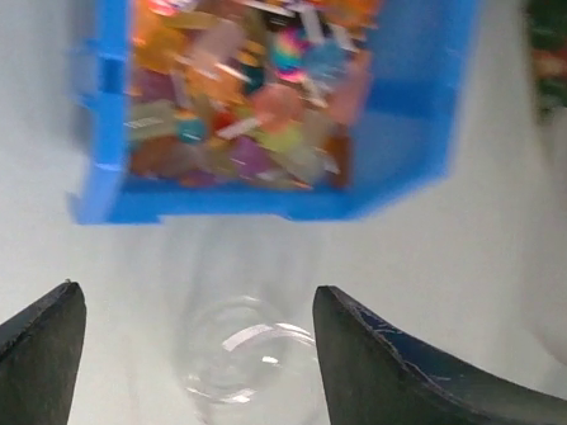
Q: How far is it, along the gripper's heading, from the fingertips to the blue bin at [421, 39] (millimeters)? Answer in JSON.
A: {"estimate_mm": 130}
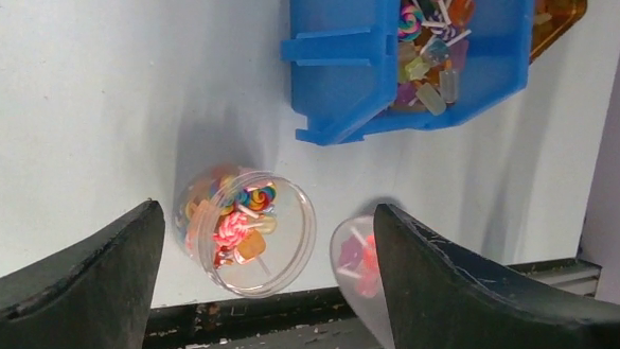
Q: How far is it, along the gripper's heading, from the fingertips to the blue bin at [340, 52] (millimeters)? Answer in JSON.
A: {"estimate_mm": 152}
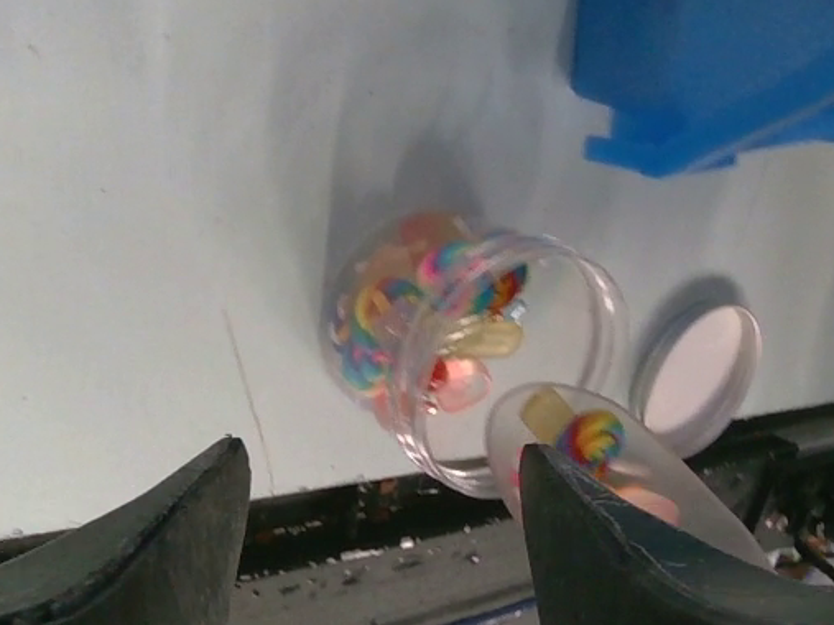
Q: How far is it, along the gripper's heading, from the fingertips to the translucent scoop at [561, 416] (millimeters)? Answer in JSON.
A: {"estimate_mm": 46}
